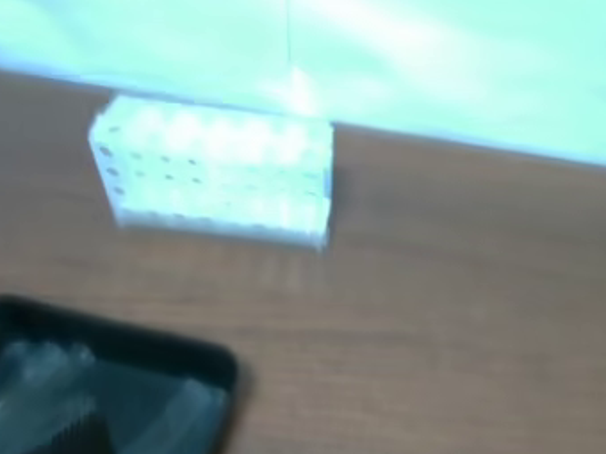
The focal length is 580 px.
Question: Between the tray at [40, 399] and the rack at [212, 166], how far is it? Report lengths in metres.
Answer: 0.196 meters

Question: Roughly how far is the spot at pixel [476, 342] from the spot at pixel [318, 410] in the actual scene? Report lengths in metres.
Answer: 0.130 meters

Question: The rack at [212, 166] — depth? Report lengths in metres.
Answer: 0.457 meters

Question: Roughly how far is the spot at pixel [359, 371] from the spot at pixel [239, 81] in the actual scene? Report lengths in metres.
Answer: 0.356 meters

